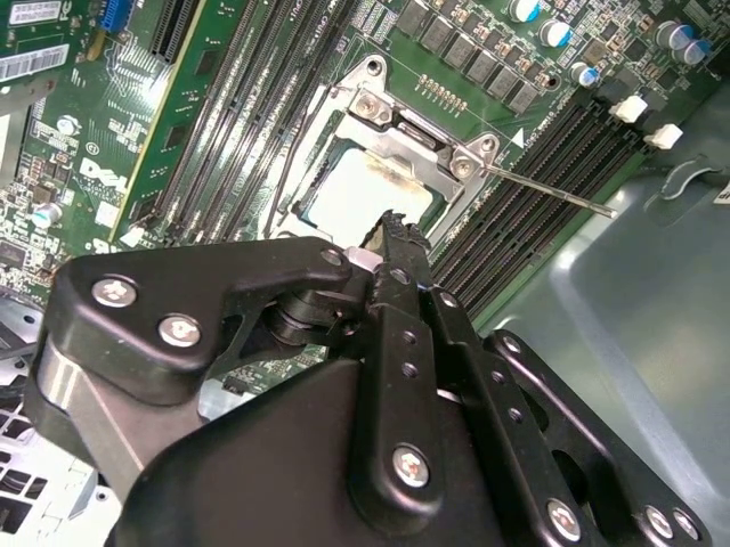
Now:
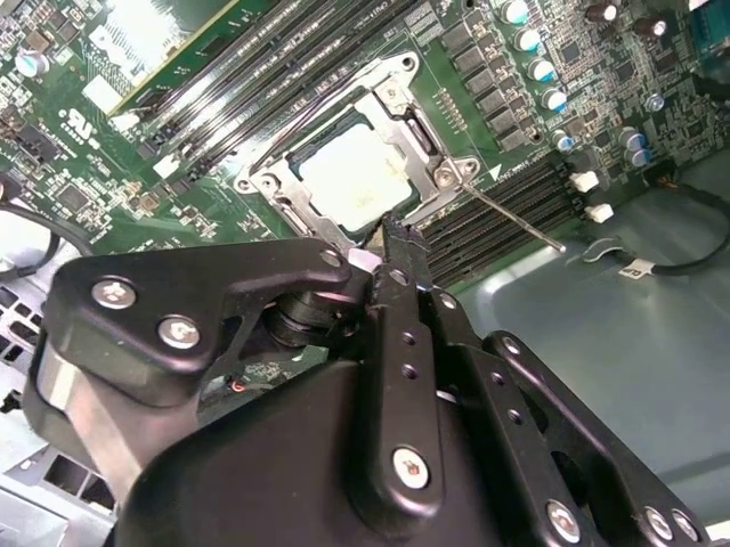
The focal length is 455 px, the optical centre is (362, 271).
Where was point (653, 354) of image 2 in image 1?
out of view
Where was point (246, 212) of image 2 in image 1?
hidden
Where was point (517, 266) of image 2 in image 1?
[586, 229]
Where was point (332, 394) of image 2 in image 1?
on the gripper
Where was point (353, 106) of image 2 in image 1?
[335, 135]
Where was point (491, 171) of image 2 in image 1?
[513, 140]
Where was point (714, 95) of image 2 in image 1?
out of view
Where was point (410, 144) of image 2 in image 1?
[410, 148]
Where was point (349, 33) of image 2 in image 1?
[302, 64]
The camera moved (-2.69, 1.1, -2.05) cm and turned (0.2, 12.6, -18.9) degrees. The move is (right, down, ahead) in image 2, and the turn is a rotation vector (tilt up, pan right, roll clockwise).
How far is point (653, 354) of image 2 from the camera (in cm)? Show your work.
Same point in image 1: out of view, so can't triangulate
Estimated depth ≈ 17.2 cm
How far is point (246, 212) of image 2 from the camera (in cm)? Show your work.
Same point in image 1: hidden, so can't triangulate
Estimated depth ≈ 22.8 cm
